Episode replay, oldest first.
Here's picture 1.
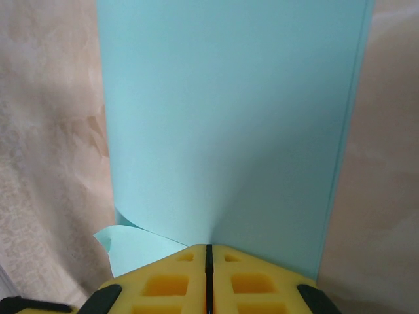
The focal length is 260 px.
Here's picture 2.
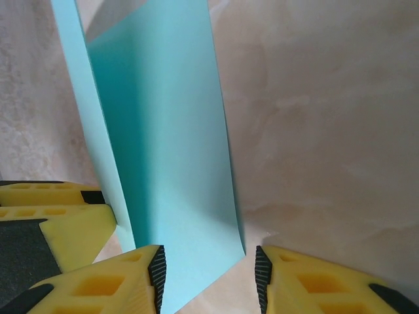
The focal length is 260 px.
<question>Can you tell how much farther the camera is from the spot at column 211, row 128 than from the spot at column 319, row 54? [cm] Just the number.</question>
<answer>3.1</answer>
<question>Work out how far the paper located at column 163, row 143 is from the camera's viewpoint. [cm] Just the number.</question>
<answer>11.4</answer>
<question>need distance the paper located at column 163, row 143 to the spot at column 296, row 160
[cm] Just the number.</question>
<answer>6.1</answer>
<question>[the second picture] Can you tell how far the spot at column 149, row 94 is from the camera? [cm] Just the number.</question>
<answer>11.2</answer>
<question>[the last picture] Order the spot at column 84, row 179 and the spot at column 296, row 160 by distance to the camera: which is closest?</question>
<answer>spot at column 296, row 160</answer>
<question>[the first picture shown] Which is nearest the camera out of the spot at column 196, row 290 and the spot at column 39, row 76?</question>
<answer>spot at column 196, row 290</answer>
